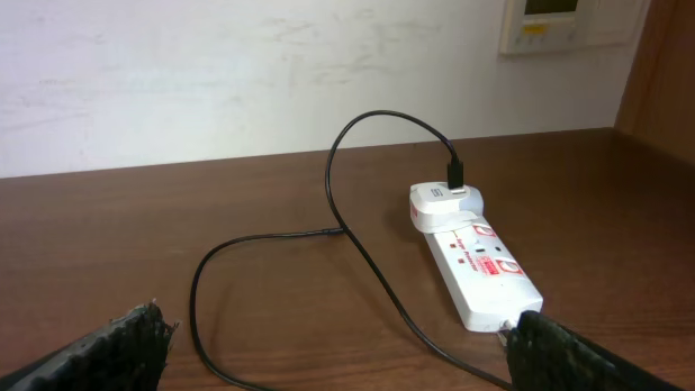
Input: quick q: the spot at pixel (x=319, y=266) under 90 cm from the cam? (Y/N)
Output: Y.
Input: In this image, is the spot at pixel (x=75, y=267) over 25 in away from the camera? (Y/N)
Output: N.
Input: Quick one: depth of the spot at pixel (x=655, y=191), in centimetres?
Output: 47.0
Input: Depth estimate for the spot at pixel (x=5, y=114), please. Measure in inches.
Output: 21.2
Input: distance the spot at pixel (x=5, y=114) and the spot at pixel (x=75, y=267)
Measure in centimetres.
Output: 33.9
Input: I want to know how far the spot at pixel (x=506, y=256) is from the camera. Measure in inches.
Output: 13.3
